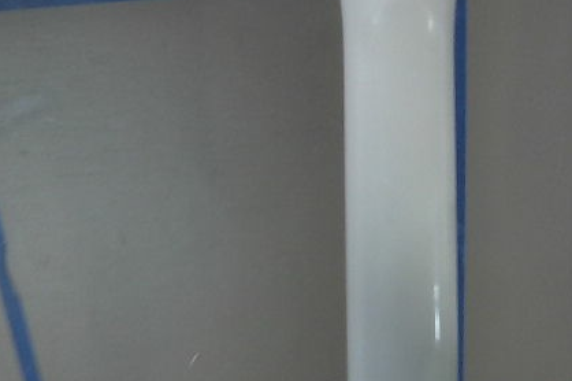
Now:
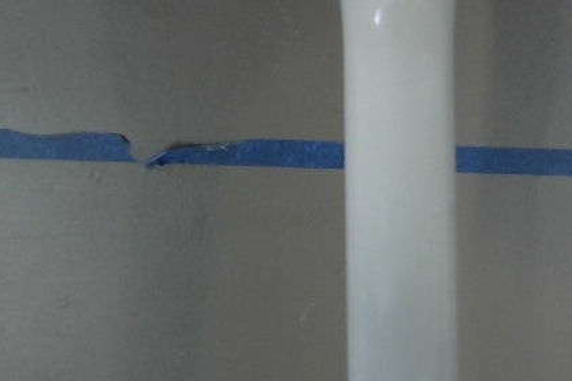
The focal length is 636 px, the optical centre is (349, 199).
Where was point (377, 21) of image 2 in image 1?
moved
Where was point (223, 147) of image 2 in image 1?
out of view
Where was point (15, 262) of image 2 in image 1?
[192, 80]
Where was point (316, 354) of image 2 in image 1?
hidden
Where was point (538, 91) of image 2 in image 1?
out of view
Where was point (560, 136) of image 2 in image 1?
out of view
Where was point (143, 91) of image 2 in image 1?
out of view
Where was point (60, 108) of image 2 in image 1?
out of view
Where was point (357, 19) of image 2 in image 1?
moved
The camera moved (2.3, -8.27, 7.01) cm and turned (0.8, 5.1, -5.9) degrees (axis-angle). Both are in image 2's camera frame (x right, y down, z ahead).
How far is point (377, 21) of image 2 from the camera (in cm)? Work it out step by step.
In image 1: it moved, so can't triangulate
Depth by eye ≈ 13.2 cm
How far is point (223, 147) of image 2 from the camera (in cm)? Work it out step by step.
In image 1: out of view, so can't triangulate
Depth by eye ≈ 21.4 cm
